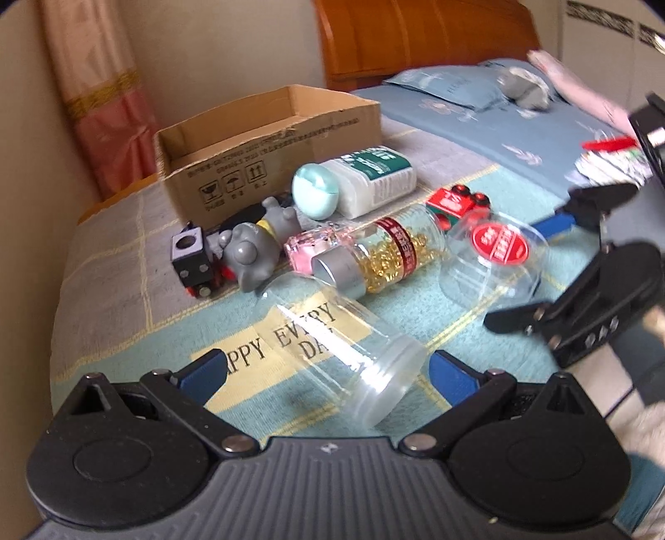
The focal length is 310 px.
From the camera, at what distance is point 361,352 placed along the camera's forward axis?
0.146m

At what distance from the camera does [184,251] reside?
0.687ft

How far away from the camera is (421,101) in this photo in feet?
2.969

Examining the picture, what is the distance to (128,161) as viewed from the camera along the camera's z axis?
69.4cm

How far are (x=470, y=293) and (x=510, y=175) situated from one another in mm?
239

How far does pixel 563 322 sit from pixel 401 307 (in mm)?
114

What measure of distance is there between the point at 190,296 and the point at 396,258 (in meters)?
0.171

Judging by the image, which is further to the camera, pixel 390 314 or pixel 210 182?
pixel 210 182

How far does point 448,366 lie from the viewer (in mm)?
117

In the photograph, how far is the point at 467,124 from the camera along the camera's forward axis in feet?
2.443

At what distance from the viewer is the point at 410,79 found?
97.0 centimetres

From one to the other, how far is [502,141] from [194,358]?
2.700 ft

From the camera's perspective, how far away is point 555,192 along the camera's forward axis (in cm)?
50.7

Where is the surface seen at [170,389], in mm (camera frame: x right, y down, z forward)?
(-49, 34, 83)

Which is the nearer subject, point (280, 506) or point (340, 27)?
point (280, 506)

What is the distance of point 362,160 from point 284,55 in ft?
3.567

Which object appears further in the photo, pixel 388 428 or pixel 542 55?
pixel 542 55

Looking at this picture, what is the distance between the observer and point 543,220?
0.217 metres

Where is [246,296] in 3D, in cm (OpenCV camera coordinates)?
(-6.6, 1.4, 24.0)

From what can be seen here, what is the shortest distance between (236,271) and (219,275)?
2.2 centimetres

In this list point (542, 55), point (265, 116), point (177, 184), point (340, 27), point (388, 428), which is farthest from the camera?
point (542, 55)

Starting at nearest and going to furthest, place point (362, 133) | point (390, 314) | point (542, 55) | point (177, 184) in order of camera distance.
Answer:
point (390, 314), point (177, 184), point (362, 133), point (542, 55)

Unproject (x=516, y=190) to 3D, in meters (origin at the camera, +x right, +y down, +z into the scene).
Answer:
(0.220, -0.104, 0.306)
